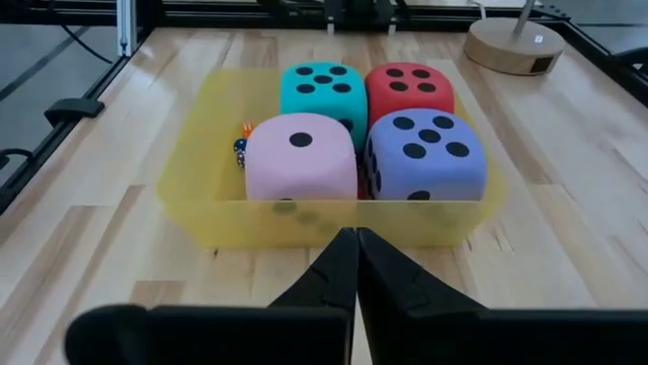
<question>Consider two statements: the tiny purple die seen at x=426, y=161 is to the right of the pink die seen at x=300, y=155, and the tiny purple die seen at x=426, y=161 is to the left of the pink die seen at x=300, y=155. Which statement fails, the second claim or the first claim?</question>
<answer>The second claim.</answer>
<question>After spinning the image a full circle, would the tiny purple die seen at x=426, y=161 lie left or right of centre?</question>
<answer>Right.</answer>
